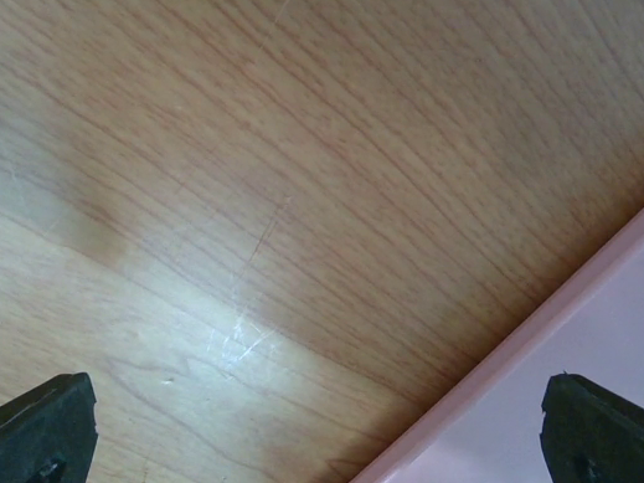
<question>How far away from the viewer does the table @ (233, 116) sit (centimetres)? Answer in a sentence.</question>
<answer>The image puts the table @ (233, 116) at a depth of 10.9 centimetres.</answer>
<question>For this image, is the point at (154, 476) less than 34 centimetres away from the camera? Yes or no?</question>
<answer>yes</answer>
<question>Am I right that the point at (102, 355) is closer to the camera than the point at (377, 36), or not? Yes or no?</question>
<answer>no</answer>
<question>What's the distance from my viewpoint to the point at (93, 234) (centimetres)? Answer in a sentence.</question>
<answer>Seen from the camera, the point at (93, 234) lies at a depth of 11.4 centimetres.</answer>
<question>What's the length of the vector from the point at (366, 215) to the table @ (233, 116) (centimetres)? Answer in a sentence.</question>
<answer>The 3D distance between the point at (366, 215) and the table @ (233, 116) comes to 4.3 centimetres.</answer>
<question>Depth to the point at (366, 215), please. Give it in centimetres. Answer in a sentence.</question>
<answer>The image puts the point at (366, 215) at a depth of 12.9 centimetres.</answer>
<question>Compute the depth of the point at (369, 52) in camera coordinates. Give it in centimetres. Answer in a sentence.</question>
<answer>In camera coordinates, the point at (369, 52) has a depth of 11.0 centimetres.</answer>
